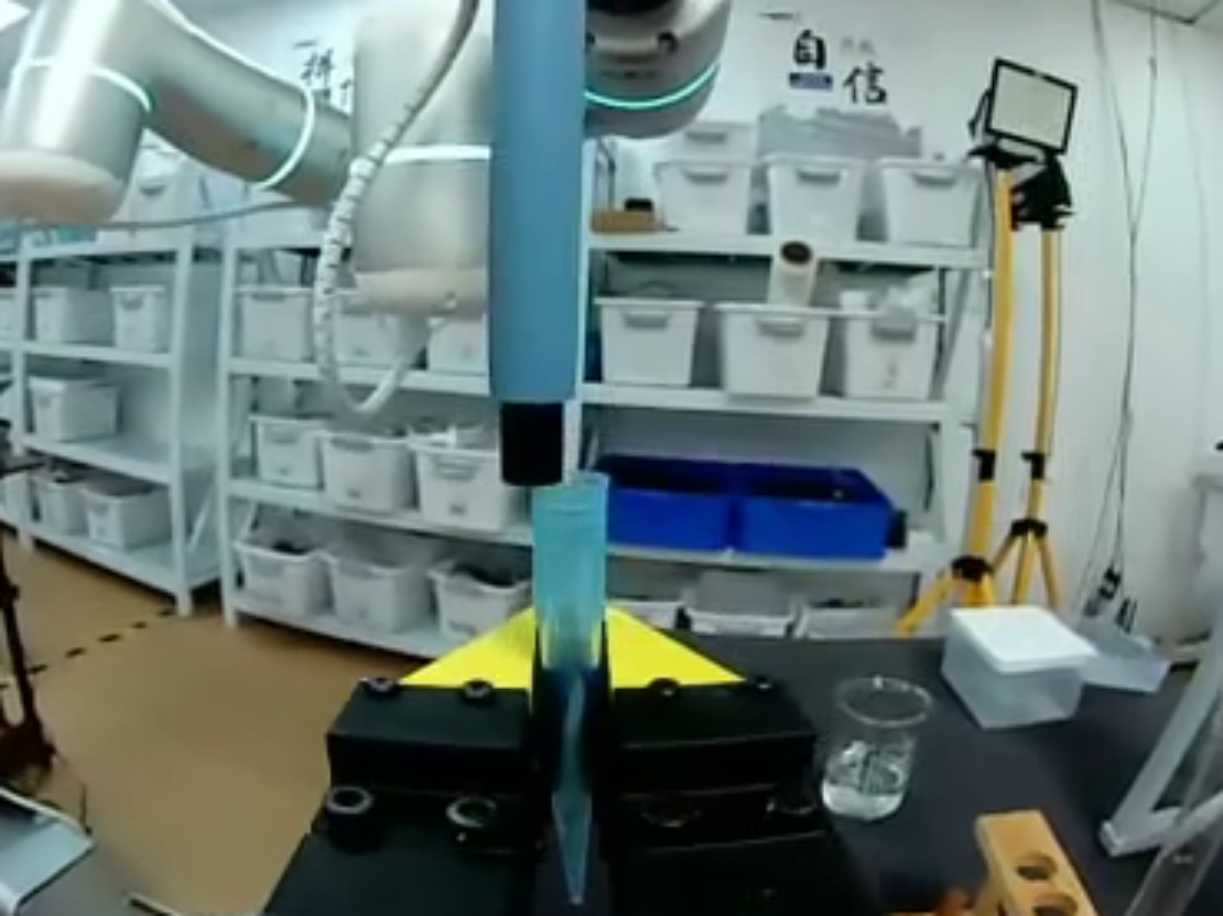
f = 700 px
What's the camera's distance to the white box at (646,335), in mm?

1886 millimetres

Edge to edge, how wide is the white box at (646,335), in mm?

243 millimetres

